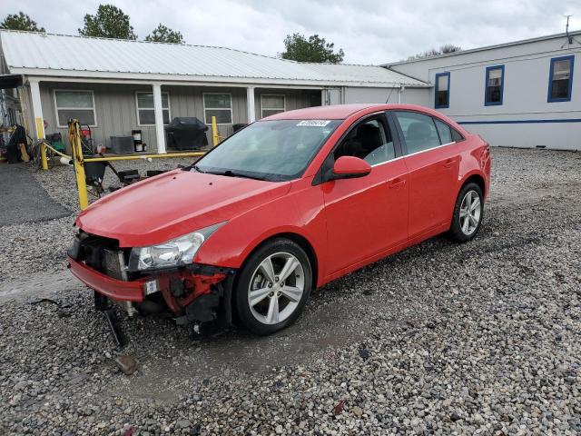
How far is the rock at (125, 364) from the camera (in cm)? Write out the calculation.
Opposite edges: (126, 353), (126, 375)
Real span ≈ 14.4 cm
Span in the image = 375 − 353 = 22 px
Focal length ≈ 470 px
Depth = focal length × real span / span in the image = 470 × 14.4 / 22 = 307.6 cm
